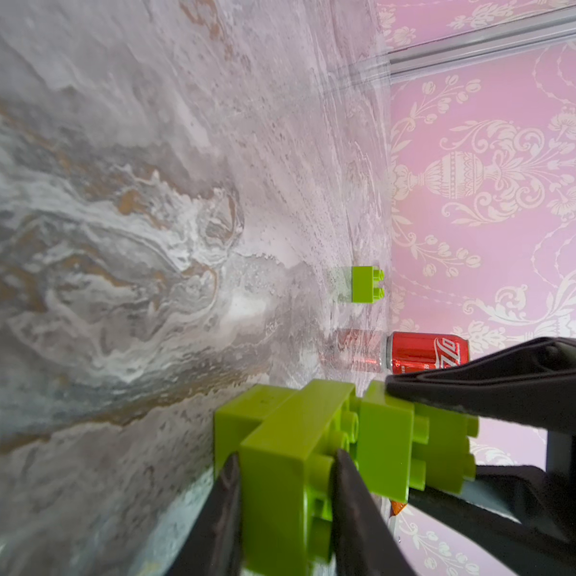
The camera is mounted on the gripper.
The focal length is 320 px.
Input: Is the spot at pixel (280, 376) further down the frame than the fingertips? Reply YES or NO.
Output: NO
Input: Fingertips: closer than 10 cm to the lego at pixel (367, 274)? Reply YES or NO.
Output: NO
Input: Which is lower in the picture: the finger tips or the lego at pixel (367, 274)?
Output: the finger tips
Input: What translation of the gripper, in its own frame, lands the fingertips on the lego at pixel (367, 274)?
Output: right by 7.1 cm / down by 3.8 cm / forward by 20.2 cm
